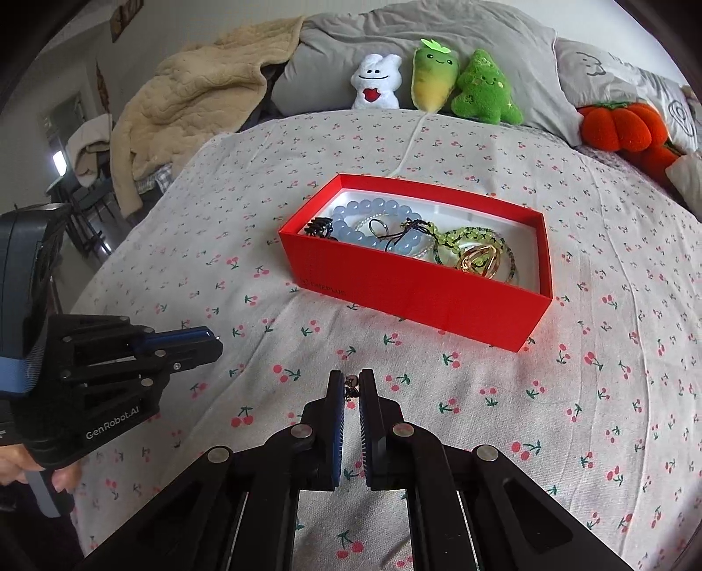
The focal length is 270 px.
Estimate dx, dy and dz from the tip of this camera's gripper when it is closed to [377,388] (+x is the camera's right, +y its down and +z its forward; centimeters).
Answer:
(1.3, 1.0, 2.4)

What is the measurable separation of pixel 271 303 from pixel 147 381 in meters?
0.115

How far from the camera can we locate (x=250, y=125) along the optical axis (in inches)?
25.96

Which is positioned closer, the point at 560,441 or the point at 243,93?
the point at 560,441

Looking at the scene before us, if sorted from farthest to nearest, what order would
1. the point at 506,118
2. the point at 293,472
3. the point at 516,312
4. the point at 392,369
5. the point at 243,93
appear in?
the point at 243,93, the point at 506,118, the point at 392,369, the point at 516,312, the point at 293,472

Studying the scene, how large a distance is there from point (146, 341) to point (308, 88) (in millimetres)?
777

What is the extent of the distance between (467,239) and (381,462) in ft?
0.521

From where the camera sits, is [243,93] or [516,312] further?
[243,93]

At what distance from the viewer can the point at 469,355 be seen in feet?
0.508

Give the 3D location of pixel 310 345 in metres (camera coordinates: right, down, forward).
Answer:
(-0.028, 0.024, 0.181)

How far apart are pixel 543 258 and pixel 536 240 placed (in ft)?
0.098

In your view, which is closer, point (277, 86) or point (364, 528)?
point (364, 528)

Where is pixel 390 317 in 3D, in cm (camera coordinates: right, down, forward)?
(2.6, 0.6, 18.5)

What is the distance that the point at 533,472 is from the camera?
0.102 m

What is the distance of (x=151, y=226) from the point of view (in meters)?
0.434

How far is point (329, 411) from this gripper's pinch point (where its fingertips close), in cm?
4.1

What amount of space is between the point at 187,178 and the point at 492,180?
0.644 metres

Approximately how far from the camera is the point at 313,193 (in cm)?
29.7

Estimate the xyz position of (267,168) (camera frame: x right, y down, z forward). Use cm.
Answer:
(-13.6, -22.4, 37.6)

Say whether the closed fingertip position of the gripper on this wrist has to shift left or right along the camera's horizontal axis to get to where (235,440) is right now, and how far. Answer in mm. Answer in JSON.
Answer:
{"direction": "left", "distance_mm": 71}

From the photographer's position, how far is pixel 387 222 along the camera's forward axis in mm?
197

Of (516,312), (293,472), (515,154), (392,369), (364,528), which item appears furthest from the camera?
(515,154)

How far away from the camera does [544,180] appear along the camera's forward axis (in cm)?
26.4

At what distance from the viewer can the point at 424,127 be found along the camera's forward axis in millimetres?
348

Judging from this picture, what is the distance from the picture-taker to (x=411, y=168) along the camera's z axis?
0.315 meters

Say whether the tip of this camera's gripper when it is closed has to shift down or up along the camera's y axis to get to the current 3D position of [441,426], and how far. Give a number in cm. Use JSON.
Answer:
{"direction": "down", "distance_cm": 2.8}

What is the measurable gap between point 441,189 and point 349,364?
14.7cm
